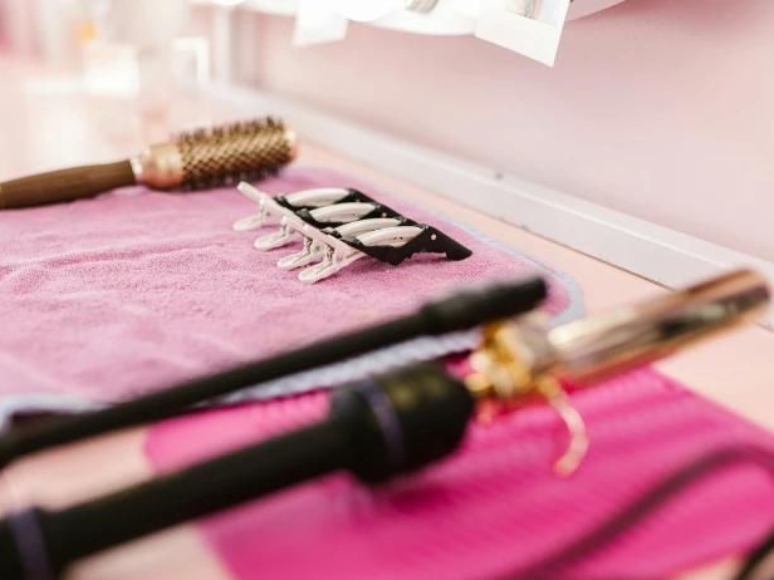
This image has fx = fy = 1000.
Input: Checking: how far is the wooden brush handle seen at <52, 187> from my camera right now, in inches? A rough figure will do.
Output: 26
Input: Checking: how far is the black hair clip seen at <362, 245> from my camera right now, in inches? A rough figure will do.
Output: 21
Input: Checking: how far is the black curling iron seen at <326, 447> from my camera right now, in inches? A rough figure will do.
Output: 14
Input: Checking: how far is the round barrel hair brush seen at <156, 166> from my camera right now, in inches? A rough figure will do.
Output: 27
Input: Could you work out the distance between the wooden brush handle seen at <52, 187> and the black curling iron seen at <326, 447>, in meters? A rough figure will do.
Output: 0.36
